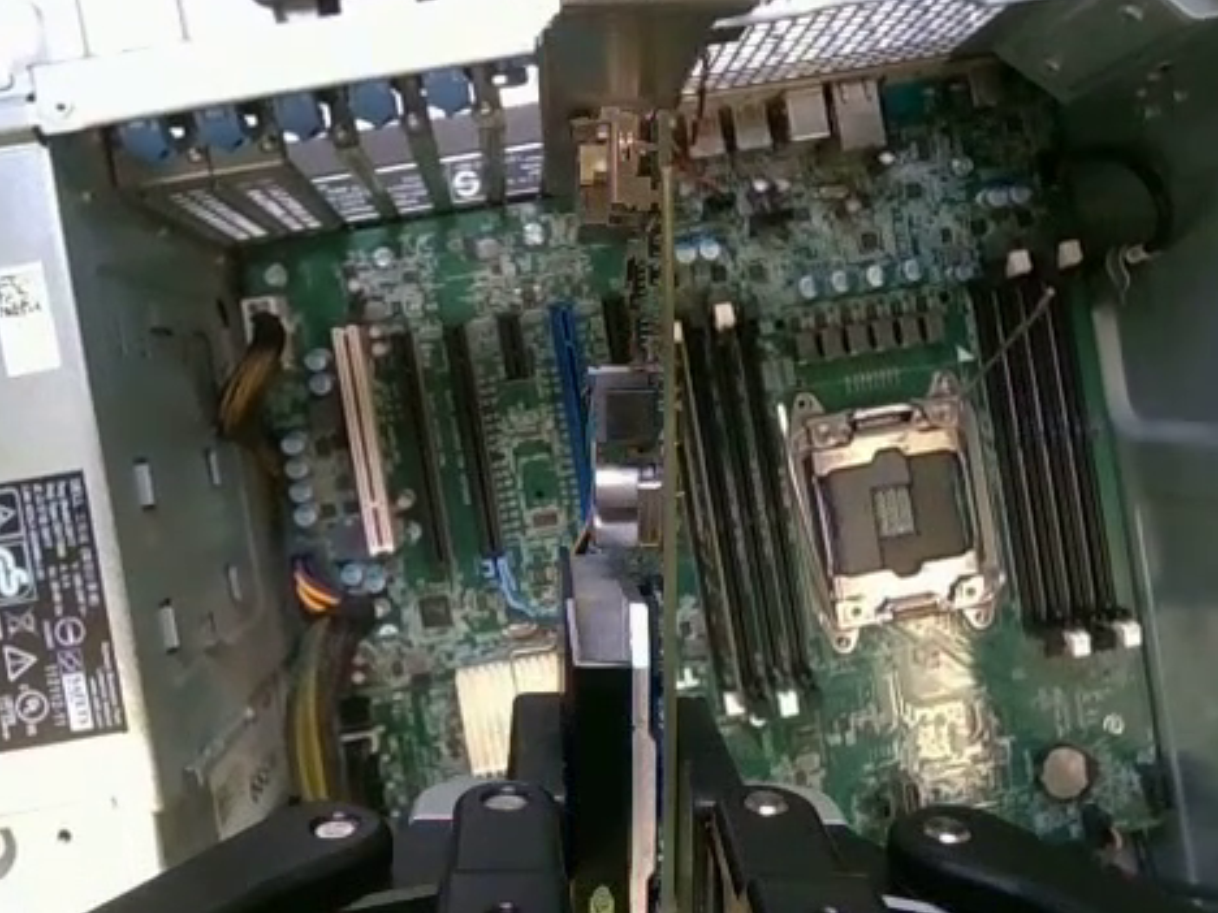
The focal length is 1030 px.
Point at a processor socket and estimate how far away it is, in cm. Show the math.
Location: (888, 479)
Edges: (878, 408), (911, 616)
Apparent size = sqrt((911 - 878)^2 + (616 - 408)^2) = 211 px
Actual size: about 8.2 cm
Depth = focal length * actual size / apparent size = 1030 * 8.2 / 211 = 40.0 cm
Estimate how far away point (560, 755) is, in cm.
13.6
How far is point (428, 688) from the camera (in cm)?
39.6
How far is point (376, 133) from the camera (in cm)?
28.3
